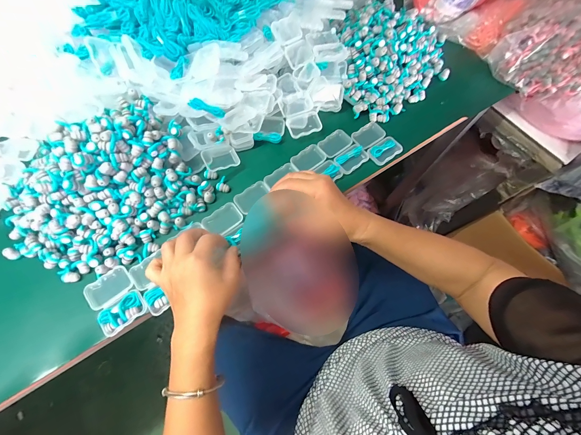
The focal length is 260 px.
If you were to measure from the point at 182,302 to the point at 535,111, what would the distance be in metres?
0.73

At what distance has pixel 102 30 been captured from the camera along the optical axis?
402 mm

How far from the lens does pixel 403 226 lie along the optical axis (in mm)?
337

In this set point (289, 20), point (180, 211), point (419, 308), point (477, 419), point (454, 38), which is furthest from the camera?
point (454, 38)

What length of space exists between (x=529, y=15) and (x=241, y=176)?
0.64 metres

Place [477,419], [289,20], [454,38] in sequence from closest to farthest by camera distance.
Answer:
[477,419] < [289,20] < [454,38]

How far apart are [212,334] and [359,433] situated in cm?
18.7

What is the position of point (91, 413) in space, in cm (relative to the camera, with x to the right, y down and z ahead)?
(-69.0, 67.9, 89.7)

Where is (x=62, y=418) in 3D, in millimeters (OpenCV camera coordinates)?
(-828, 730, 938)

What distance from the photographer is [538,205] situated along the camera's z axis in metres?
0.67

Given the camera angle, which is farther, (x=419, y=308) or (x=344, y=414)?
(x=419, y=308)

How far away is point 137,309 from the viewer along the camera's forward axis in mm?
330

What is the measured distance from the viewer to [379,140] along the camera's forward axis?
17.53 inches

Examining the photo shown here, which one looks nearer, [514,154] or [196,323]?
[196,323]

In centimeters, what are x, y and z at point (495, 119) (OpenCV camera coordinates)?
(46.7, -22.3, 59.1)

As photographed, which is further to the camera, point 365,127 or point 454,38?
point 454,38

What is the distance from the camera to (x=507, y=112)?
55.8cm

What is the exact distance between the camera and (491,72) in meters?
0.52

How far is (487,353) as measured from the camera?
30.2 cm

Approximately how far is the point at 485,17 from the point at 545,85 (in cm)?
20.2

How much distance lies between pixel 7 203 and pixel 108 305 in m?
0.23

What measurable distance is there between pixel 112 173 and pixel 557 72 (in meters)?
0.76

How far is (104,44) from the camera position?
369mm
